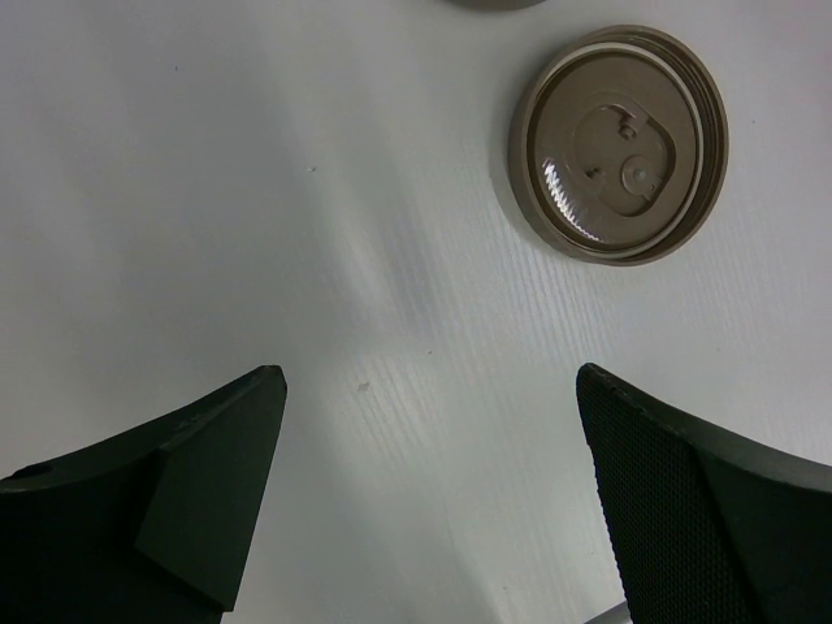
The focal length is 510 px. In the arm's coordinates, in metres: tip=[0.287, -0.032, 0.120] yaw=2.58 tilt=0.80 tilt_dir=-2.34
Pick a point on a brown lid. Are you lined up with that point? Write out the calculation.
Brown lid: pixel (619, 146)
Where the gripper would land if lowered straight down: (383, 333)
Offset right in the picture ≈ 0.122 m
Offset up in the picture ≈ 0.095 m
Picture right, in the arm's axes = (cos(yaw), sin(yaw)) = (cos(2.58), sin(2.58)) = (-0.846, 0.533)
Picture up, in the arm's axes = (-sin(yaw), cos(yaw)) = (-0.533, -0.846)
Move = offset right · picture right + offset up · picture up = 0.122 · (-0.846, 0.533) + 0.095 · (-0.533, -0.846) = (-0.154, -0.015) m
New position = tip + move = (0.287, -0.032) + (-0.154, -0.015) = (0.133, -0.047) m
Length of the move = √((-0.154)² + (-0.015)²) = 0.155 m
Lined up (within 0.02 m)? 0.155 ≥ 0.02, so no
